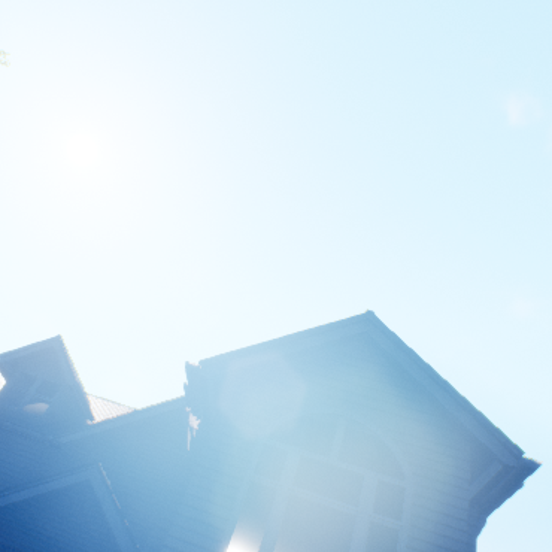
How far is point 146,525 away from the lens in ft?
39.4

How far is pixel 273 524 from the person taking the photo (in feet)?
21.9

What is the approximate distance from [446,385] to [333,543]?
6.55 m

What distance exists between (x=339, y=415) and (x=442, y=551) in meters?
2.52

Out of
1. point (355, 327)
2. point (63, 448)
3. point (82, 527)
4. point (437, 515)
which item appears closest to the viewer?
point (437, 515)

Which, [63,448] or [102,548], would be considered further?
[63,448]

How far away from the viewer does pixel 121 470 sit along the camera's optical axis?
43.0ft

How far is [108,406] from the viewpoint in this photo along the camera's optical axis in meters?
19.4

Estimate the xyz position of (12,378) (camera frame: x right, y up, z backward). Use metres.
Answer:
(-9.22, -3.64, -15.45)

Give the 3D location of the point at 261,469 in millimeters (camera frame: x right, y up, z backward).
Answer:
(-318, -4370, -10161)

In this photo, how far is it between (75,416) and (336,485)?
35.8ft

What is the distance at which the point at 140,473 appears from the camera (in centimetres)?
1310

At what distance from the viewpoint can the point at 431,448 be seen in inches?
309

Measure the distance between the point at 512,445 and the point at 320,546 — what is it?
7303 millimetres

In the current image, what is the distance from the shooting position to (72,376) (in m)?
15.0

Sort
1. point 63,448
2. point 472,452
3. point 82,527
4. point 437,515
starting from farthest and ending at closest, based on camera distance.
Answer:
point 63,448 → point 82,527 → point 472,452 → point 437,515

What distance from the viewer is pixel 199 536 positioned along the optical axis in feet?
21.2

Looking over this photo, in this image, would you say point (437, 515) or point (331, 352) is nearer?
point (437, 515)

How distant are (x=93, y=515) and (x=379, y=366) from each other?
23.5ft

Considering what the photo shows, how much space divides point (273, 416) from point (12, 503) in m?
6.49

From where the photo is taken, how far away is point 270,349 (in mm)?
8486

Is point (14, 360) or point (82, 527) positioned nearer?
point (82, 527)

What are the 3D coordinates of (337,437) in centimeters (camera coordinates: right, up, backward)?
(103, -278, -788)
